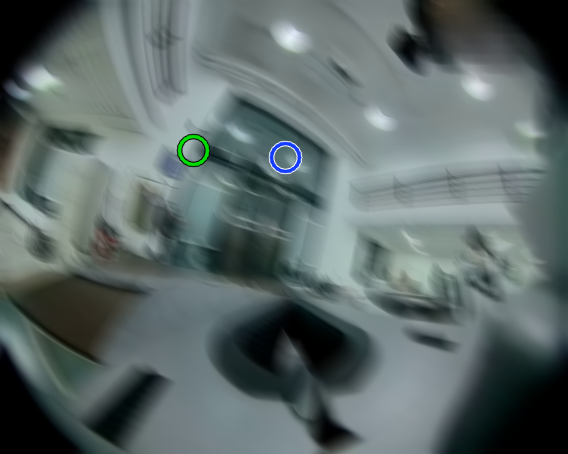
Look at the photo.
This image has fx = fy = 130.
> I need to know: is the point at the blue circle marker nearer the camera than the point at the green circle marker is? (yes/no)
No
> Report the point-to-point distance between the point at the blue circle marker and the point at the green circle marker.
7.4 feet
